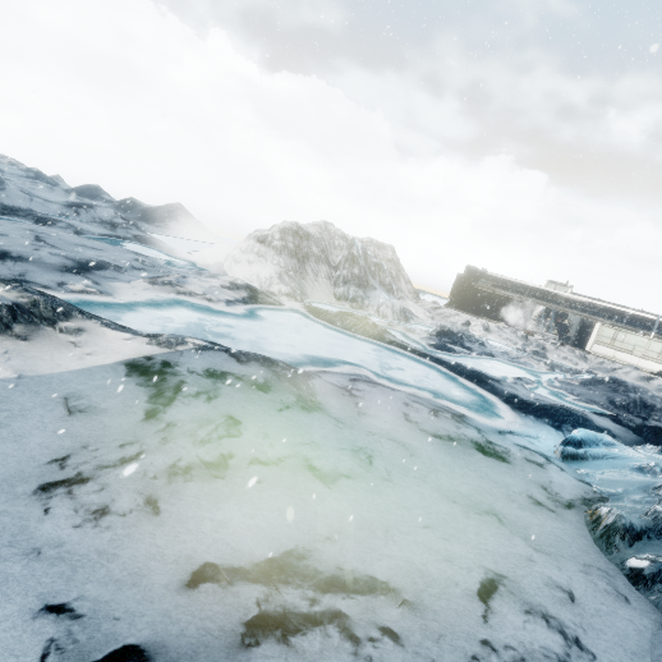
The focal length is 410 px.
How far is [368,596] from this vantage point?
523 centimetres

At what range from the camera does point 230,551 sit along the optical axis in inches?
222

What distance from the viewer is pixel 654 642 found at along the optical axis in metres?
5.84

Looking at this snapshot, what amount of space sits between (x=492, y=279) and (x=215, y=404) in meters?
40.4

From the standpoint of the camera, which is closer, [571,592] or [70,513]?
[70,513]

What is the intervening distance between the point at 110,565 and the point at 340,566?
2990 mm

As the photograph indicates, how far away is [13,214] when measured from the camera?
31.6 metres

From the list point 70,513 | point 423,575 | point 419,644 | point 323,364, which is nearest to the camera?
point 419,644

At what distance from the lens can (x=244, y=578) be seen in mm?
5138

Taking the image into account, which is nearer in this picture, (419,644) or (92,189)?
(419,644)

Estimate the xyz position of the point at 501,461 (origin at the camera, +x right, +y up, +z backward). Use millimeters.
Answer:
(4588, -3534, -10662)

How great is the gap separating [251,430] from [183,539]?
10.8 feet

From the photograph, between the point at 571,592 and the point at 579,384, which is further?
the point at 579,384

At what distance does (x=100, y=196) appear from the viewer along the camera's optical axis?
73.1 meters

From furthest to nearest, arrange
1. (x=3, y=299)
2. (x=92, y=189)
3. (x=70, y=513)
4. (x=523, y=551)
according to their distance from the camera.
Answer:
1. (x=92, y=189)
2. (x=3, y=299)
3. (x=523, y=551)
4. (x=70, y=513)

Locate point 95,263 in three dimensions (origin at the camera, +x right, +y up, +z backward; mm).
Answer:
(-11535, 3228, -20652)

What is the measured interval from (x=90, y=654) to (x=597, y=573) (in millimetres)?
8116

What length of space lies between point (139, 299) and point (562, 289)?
40896mm

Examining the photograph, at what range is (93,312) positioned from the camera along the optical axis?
15870 mm

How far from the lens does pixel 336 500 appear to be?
742cm

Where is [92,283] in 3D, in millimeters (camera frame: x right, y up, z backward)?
(-10418, 2044, -18413)

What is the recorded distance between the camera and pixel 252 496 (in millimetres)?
6954

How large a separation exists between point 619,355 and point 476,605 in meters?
37.5
